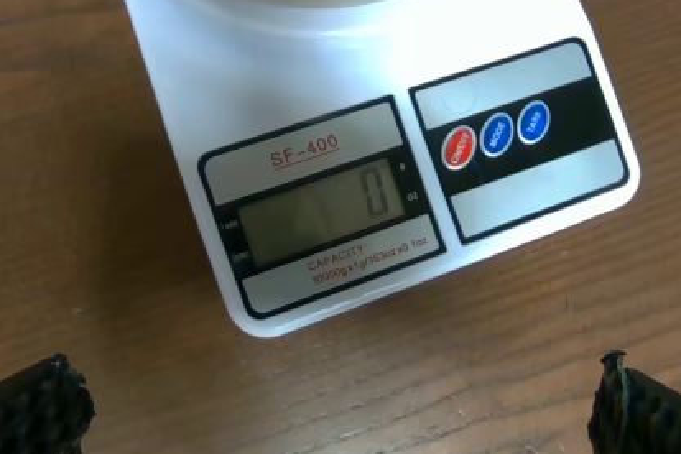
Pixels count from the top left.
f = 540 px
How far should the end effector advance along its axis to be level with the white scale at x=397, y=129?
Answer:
Approx. 3.9 inches.
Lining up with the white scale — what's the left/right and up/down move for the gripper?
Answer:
0.7 inches right and 0.7 inches up.
